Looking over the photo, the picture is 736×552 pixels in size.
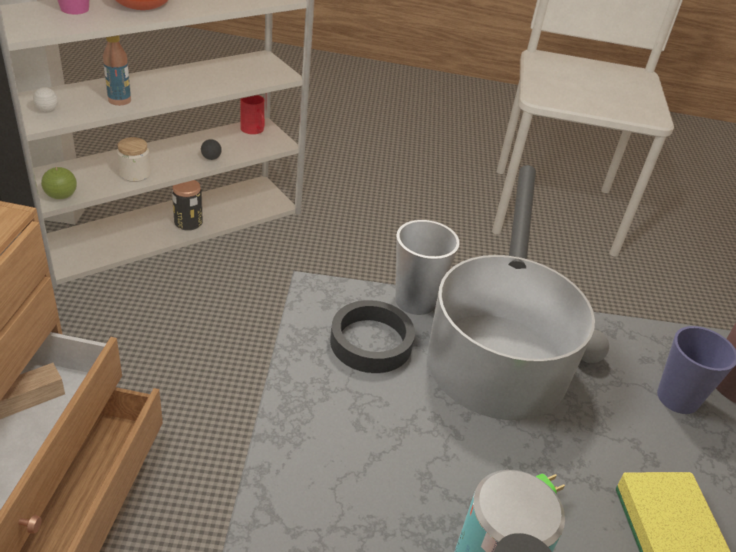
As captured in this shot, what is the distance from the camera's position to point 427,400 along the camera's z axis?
2.701ft

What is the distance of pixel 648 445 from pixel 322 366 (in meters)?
0.362

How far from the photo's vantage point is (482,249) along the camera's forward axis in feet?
7.738

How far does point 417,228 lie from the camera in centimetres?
91.6

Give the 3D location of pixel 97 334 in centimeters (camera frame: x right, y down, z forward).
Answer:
(-68.2, 14.8, 190.5)

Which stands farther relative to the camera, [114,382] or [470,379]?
[114,382]

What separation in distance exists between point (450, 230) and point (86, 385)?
76.2cm

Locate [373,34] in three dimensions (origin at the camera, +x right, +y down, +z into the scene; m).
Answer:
(0.025, -1.056, 3.293)

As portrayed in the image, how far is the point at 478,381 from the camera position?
2.588ft

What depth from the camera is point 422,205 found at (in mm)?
2514

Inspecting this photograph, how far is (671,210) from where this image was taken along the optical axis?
265.8cm

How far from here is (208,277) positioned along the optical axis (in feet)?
6.944

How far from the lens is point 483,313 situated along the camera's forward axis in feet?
3.060

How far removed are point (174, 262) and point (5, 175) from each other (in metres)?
0.608

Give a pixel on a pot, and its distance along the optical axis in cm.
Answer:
(510, 324), 92.7 cm

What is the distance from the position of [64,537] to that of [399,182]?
5.334 feet

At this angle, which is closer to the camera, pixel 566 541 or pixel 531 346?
pixel 566 541
